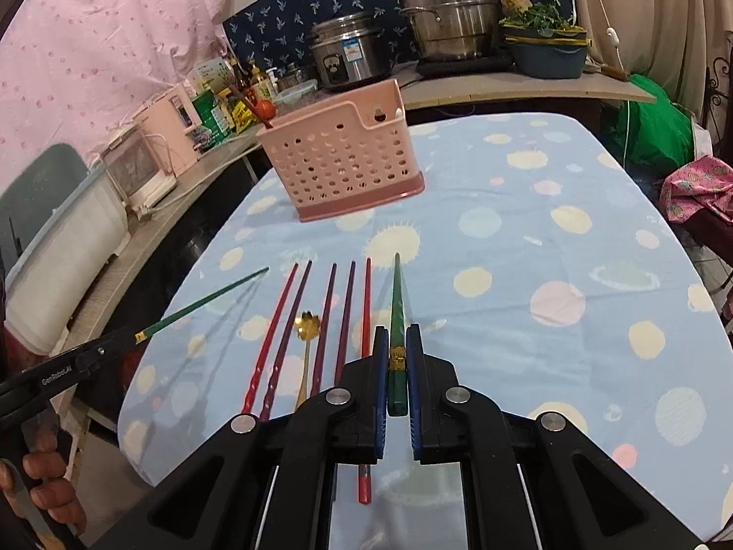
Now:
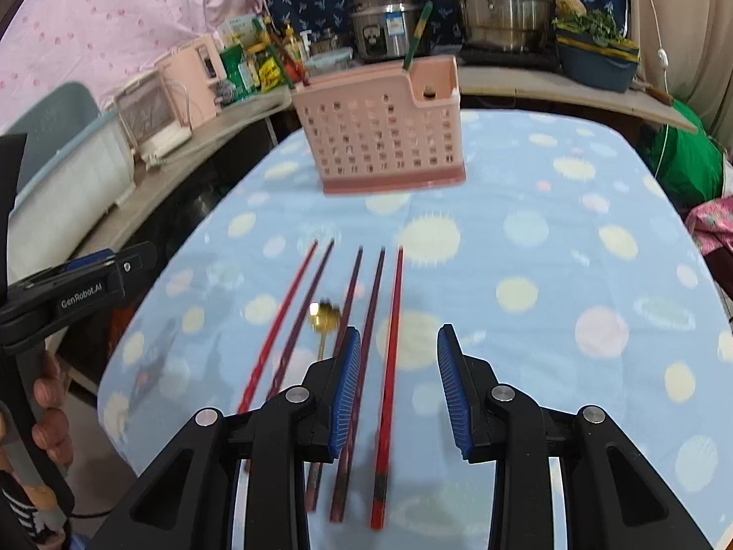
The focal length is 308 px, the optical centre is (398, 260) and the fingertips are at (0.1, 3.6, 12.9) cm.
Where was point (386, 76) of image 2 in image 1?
[336, 106]
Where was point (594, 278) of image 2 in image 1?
[547, 256]
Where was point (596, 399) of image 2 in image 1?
[557, 367]
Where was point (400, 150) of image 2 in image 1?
[359, 172]
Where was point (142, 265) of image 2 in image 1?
[147, 310]
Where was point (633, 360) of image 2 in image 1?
[593, 325]
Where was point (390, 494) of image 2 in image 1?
[374, 470]
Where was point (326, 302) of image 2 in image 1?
[307, 314]
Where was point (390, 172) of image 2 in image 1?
[354, 193]
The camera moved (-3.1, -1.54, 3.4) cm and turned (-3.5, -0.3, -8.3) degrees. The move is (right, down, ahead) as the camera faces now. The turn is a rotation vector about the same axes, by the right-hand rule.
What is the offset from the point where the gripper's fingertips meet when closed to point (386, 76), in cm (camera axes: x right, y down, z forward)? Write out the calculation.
Same point in image 1: (336, 106)
Lens distortion: too large to triangulate
Estimated depth ≈ 27.0 cm
Right of the camera ≈ -1.2 cm
Down from the camera ≈ -18.6 cm
From the fingertips = (right, down, depth) − fingertips = (-1.2, -18.6, 27.0) − (0.1, 3.6, 12.9) = (-1.3, -22.2, 14.1) cm
Would closing now pinch that exact spot? no
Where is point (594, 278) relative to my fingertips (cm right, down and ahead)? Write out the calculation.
Same point in image 1: (547, 256)
Lens distortion: too large to triangulate
Estimated depth ≈ 23.3 cm
Right of the camera ≈ 17.4 cm
Down from the camera ≈ 1.6 cm
From the fingertips = (right, down, depth) − fingertips = (17.4, 1.6, 23.3) − (0.1, 3.6, 12.9) = (17.3, -2.0, 10.4) cm
Would closing now pinch that exact spot? no
